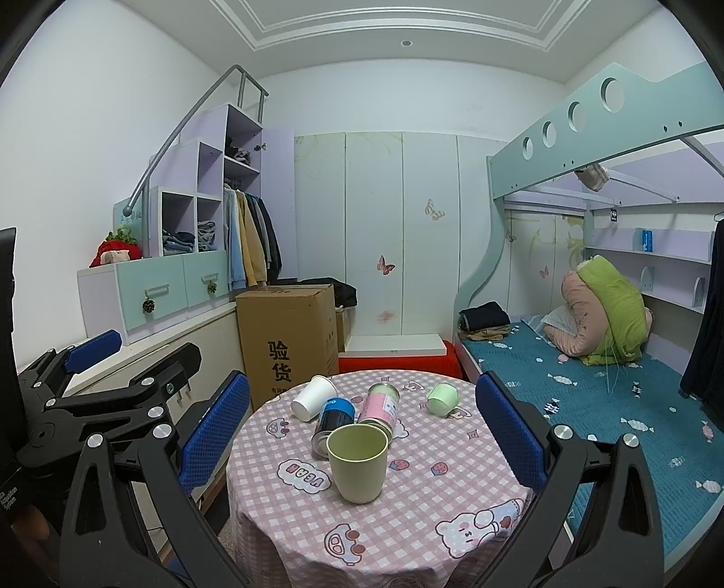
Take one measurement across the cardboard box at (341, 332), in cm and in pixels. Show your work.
True size ≈ 27.4 cm
Opposite edges: (339, 352), (345, 308)
Size in pixels = sqrt((345 - 339)^2 + (352 - 308)^2) = 44 px
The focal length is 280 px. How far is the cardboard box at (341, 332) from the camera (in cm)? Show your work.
Depth = focal length * true size / size in pixels = 280 * 27.4 / 44 = 174.4 cm
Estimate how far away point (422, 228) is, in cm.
183.4
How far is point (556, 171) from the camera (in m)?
0.883
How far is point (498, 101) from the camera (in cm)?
160.8
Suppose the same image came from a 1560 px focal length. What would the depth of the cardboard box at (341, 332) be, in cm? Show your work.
Depth = focal length * true size / size in pixels = 1560 * 27.4 / 44 = 971.5 cm
